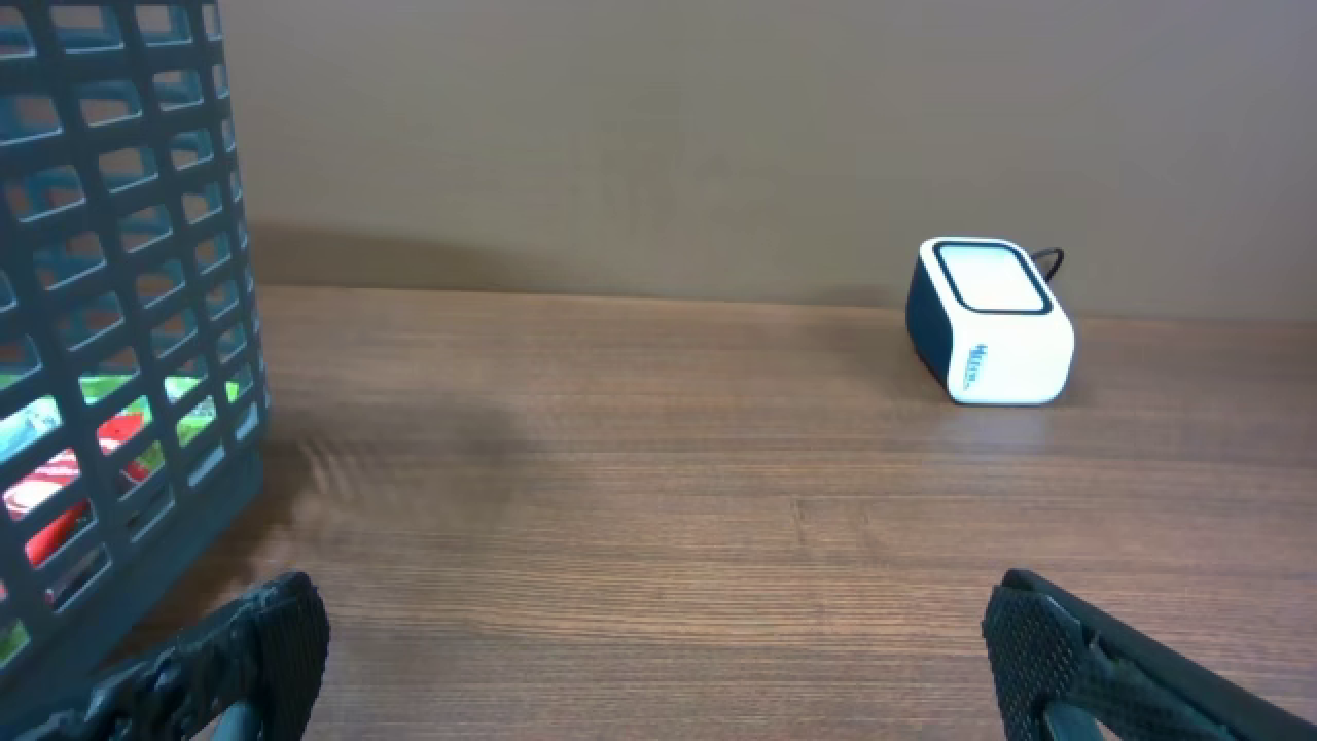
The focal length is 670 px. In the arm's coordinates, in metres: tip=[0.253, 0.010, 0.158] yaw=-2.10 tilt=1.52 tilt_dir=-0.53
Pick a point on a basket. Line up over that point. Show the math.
Basket: pixel (134, 398)
Going straight down, the gripper lands: below the picture
Gap right in the picture: about -0.206 m
Gap up in the picture: about 0.156 m
Picture right, in the arm's axes = (cos(yaw), sin(yaw)) = (cos(-2.10), sin(-2.10)) = (-0.505, -0.863)
Picture up, in the arm's axes = (-sin(yaw), cos(yaw)) = (0.863, -0.505)
Move = gap right * picture right + gap up * picture up = -0.206 * (-0.505, -0.863) + 0.156 * (0.863, -0.505) = (0.239, 0.099) m
New position = tip + move = (0.253, 0.010) + (0.239, 0.099) = (0.492, 0.109) m
Distance to move = sqrt(0.239^2 + 0.099^2) = 0.259 m
Lined up before moving (within 0.02 m)? 0.259 >= 0.02, so no
